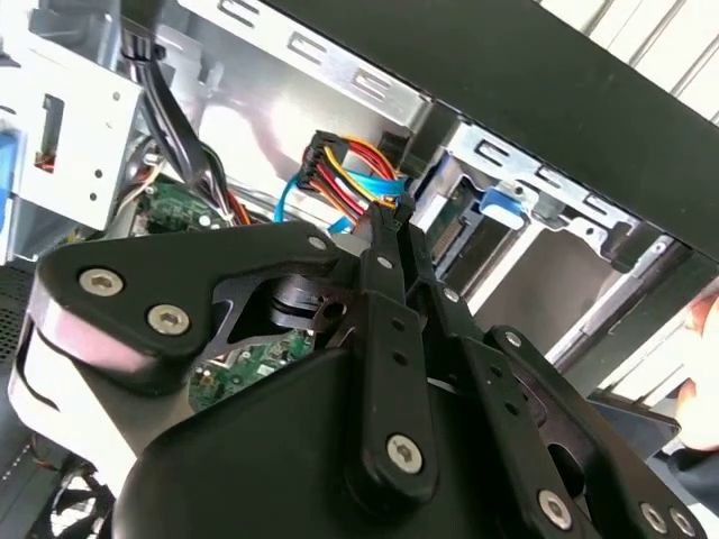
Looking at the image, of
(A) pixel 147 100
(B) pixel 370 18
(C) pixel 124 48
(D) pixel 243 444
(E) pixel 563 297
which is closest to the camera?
(D) pixel 243 444

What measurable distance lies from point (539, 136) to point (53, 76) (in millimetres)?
162

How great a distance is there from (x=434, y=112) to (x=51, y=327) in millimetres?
122

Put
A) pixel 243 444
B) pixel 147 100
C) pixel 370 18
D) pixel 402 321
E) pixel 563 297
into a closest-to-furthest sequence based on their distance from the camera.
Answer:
pixel 243 444, pixel 402 321, pixel 370 18, pixel 147 100, pixel 563 297

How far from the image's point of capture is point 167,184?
32.4cm

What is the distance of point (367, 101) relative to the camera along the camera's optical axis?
144 mm

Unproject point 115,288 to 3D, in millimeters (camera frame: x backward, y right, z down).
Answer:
(-71, -39, 3)

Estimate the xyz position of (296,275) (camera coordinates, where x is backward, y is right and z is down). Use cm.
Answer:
(-10.5, -1.5, 0.2)

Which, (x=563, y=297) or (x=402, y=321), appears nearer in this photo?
(x=402, y=321)

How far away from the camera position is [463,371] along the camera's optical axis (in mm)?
94

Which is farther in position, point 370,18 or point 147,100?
point 147,100

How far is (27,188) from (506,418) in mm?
182

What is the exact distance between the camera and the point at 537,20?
128mm

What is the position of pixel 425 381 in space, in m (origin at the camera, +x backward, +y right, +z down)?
(-0.081, 0.012, 0.021)

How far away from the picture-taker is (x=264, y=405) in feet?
0.23

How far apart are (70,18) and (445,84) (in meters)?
0.13

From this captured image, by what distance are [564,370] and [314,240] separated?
0.468ft

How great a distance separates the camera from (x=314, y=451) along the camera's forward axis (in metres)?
0.07

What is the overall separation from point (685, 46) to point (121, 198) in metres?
0.40

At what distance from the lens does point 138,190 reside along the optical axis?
310 millimetres

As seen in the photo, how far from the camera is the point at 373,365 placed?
3.06 inches

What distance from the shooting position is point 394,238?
13.8cm

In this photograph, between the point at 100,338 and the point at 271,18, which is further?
the point at 271,18
